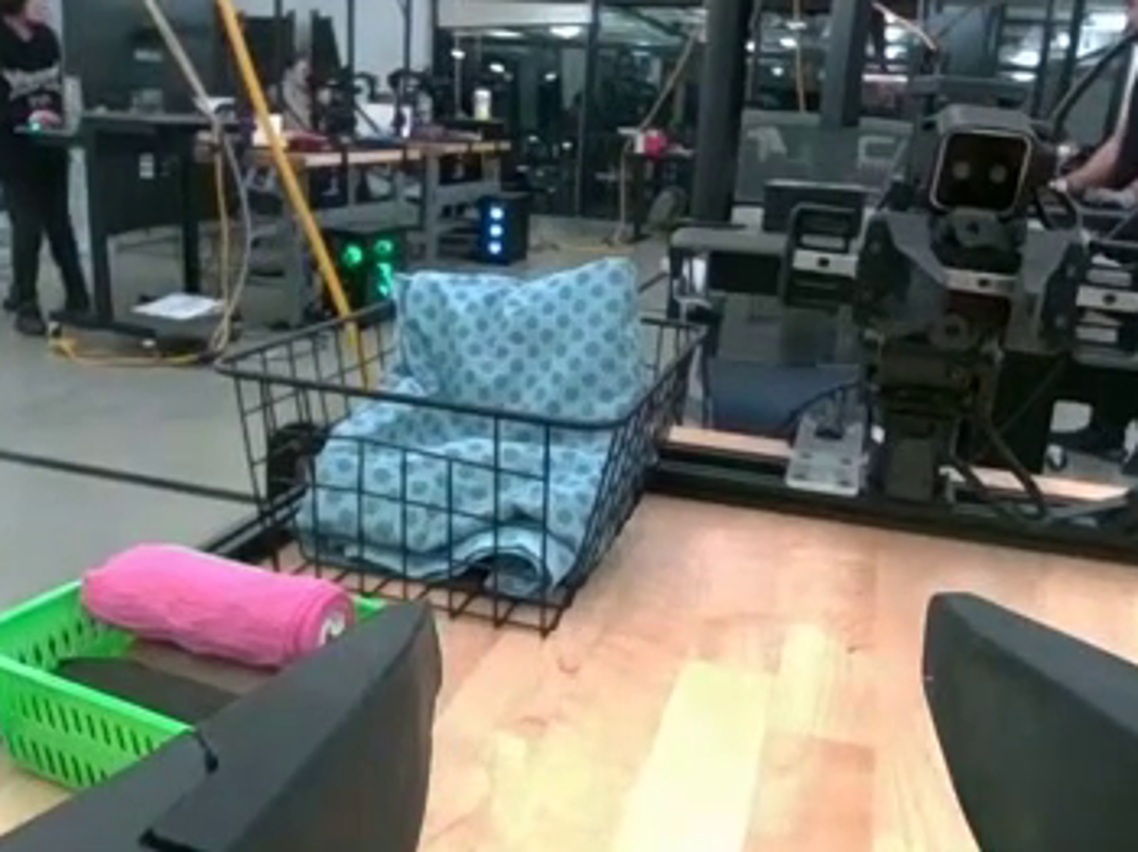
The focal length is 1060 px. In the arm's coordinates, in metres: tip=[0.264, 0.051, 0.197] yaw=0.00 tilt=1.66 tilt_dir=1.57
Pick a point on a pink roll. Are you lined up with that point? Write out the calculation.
Pink roll: pixel (238, 612)
Going straight down, the gripper lands: below the image
Gap right in the image: about -0.145 m
Gap up in the image: about 0.298 m
Image right, in the arm's axes = (cos(yaw), sin(yaw)) = (cos(0.00), sin(0.00)) = (1.000, 0.000)
Image up, in the arm's axes = (-sin(yaw), cos(yaw)) = (0.000, 1.000)
Move = gap right * image right + gap up * image up = -0.145 * (1.000, 0.000) + 0.298 * (0.000, 1.000) = (-0.145, 0.298) m
New position = tip + move = (0.264, 0.051) + (-0.145, 0.298) = (0.119, 0.349) m
Length of the move = sqrt((-0.145)^2 + 0.298^2) = 0.331 m
Lined up (within 0.02 m)? 0.331 >= 0.02, so no
